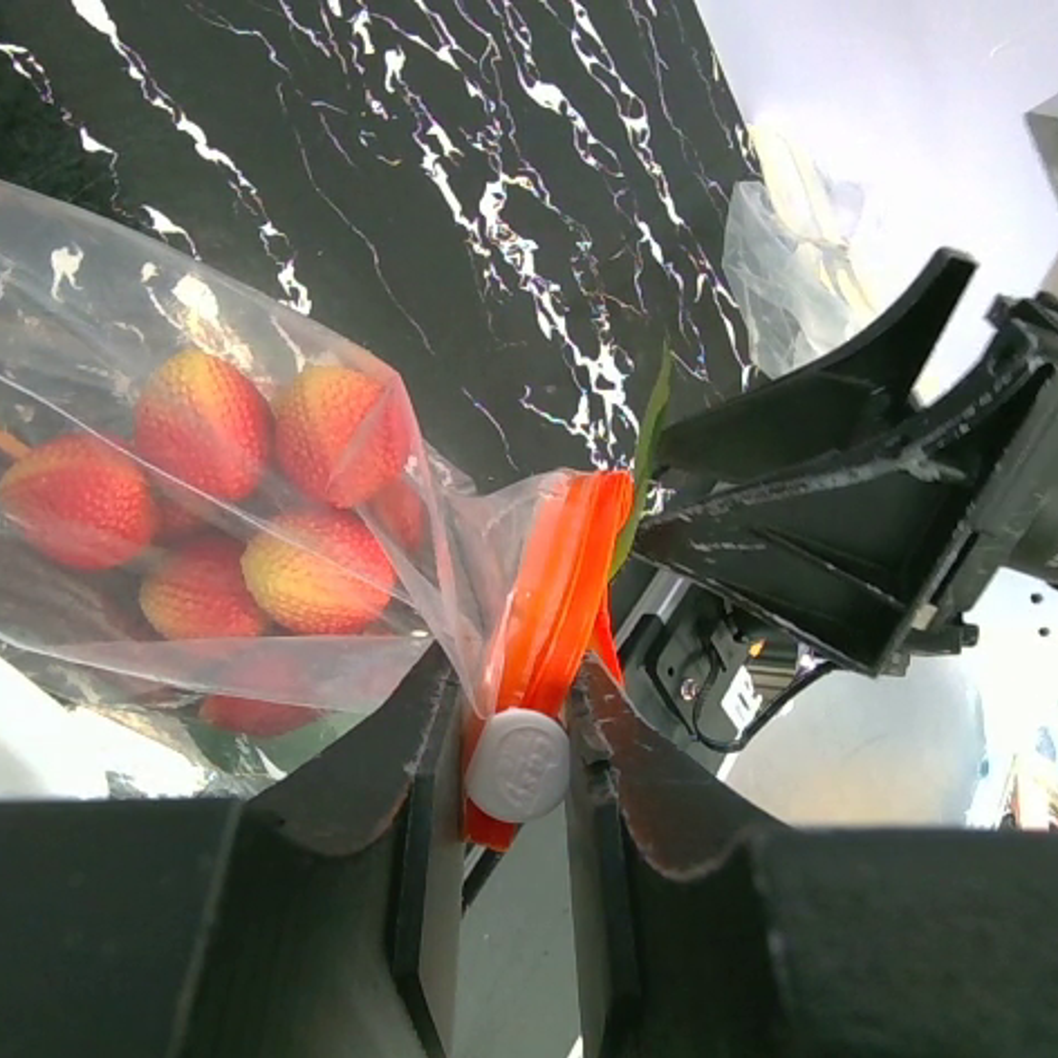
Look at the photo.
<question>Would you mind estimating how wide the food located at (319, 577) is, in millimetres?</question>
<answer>36</answer>
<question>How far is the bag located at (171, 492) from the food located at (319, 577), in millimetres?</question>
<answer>46</answer>
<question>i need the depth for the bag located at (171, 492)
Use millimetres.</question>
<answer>231</answer>
